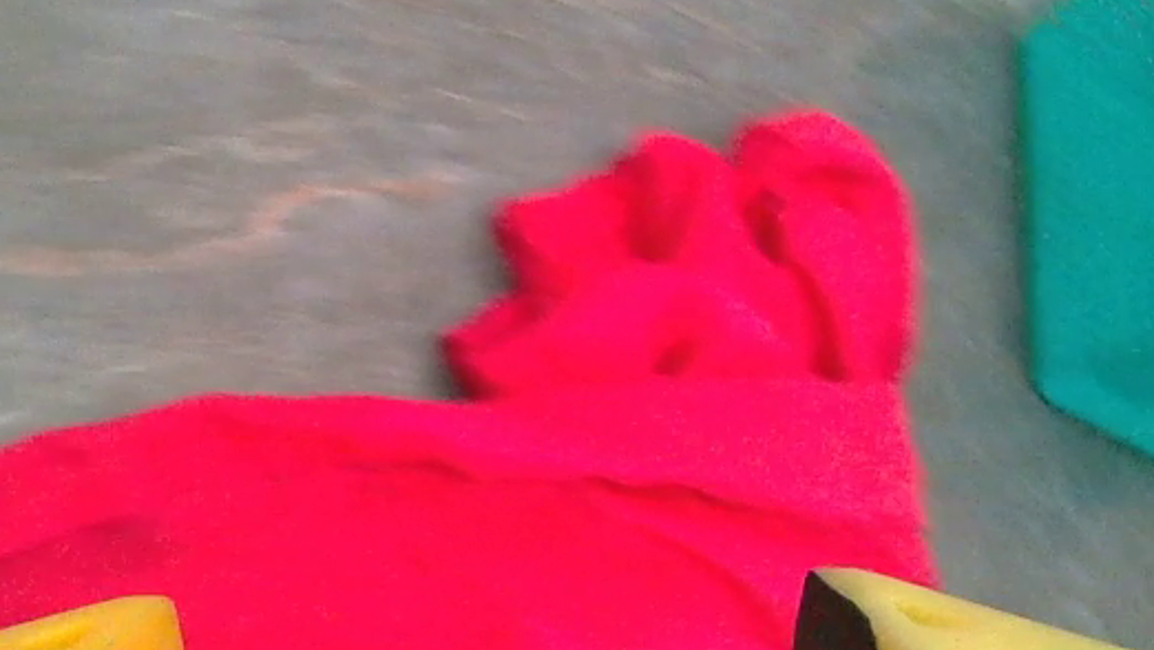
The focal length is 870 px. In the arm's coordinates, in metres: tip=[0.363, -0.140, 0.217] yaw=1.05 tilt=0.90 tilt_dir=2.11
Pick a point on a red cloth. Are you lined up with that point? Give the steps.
Red cloth: pixel (509, 604)
Where the gripper would land if lowered straight down: (148, 587)
Offset right in the picture ≈ 0.109 m
Offset up in the picture ≈ -0.007 m
Picture right, in the arm's axes = (cos(yaw), sin(yaw)) = (cos(1.05), sin(1.05)) = (0.498, 0.867)
Picture up, in the arm's axes = (-sin(yaw), cos(yaw)) = (-0.867, 0.498)
Move = offset right · picture right + offset up · picture up = 0.109 · (0.498, 0.867) + (-0.007) · (-0.867, 0.498) = (0.060, 0.091) m
Target = tip + move = (0.363, -0.140) + (0.060, 0.091) = (0.423, -0.049) m
Distance to move = √(0.060² + 0.091²) = 0.109 m
Lined up (within 0.02 m)? 0.109 ≥ 0.02, so no
